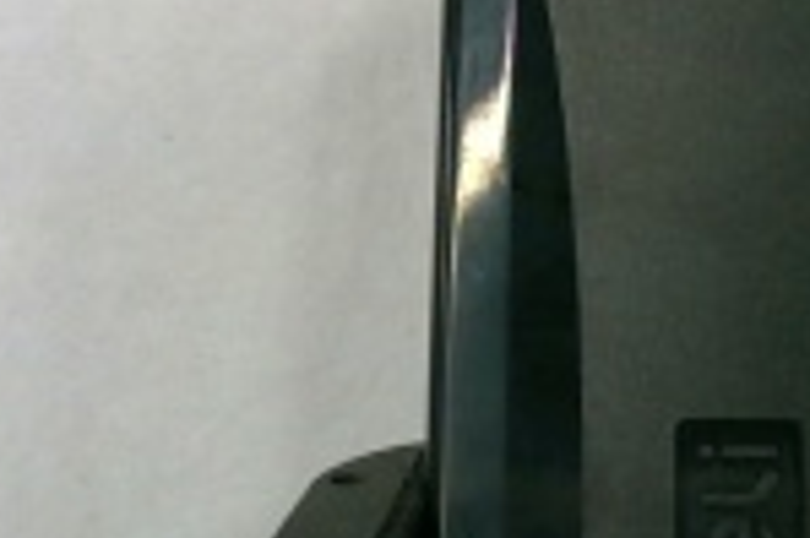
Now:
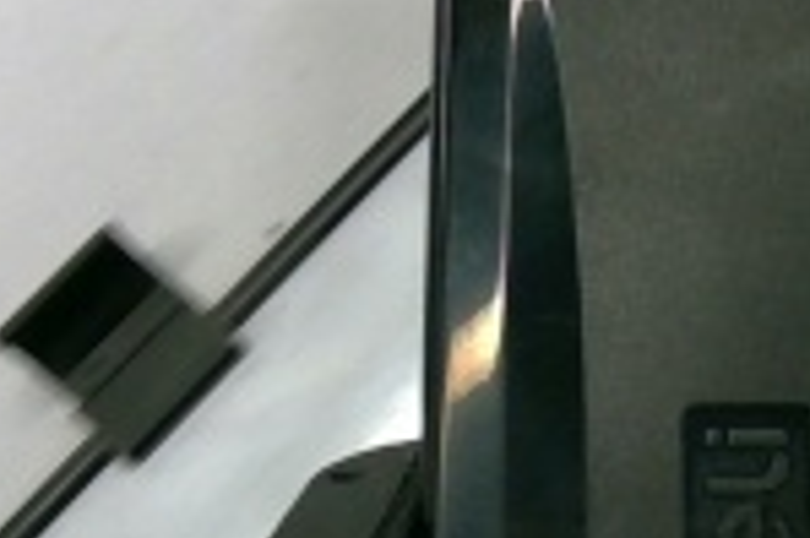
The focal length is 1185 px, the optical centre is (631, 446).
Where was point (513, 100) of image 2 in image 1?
moved
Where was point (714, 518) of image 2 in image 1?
moved
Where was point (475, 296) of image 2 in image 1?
moved
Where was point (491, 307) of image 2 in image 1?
moved
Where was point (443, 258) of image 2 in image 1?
moved
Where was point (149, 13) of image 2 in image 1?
out of view
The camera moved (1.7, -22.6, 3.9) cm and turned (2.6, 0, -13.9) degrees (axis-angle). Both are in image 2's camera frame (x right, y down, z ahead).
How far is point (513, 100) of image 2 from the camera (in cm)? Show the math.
Match in image 1: it moved, so can't triangulate
Estimated depth ≈ 8.5 cm
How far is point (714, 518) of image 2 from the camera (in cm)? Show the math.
Match in image 1: it moved, so can't triangulate
Estimated depth ≈ 8.0 cm
